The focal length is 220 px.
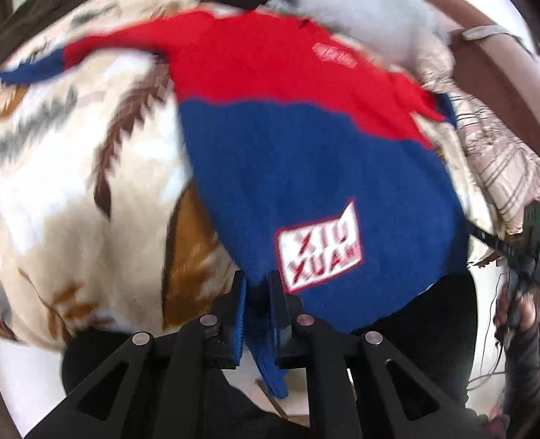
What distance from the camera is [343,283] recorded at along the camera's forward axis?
0.150m

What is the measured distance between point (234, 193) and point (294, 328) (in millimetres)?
98

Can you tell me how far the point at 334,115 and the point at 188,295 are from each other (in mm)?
209

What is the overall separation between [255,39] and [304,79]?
0.357 ft

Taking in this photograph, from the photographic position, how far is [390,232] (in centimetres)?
17.6

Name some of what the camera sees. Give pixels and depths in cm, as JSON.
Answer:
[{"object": "leaf-print blanket", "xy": [70, 184], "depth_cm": 11.6}, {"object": "sweater", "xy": [305, 156], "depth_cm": 17.0}]

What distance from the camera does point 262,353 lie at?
0.390ft

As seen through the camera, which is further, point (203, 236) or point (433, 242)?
point (433, 242)

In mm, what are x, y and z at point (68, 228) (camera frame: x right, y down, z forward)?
(-141, 6, 108)

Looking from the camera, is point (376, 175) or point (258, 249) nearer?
point (258, 249)

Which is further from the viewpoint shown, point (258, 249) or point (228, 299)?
point (258, 249)

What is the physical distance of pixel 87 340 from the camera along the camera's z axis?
0.094 meters

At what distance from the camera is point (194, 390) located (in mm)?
43

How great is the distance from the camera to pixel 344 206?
16.5 centimetres

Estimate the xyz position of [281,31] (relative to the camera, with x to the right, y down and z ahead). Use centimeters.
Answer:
(2.6, -33.3, 28.9)

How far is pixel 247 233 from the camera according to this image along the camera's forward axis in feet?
0.455

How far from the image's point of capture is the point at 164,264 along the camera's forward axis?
13.2 cm

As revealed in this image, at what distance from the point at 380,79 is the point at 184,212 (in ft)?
1.465
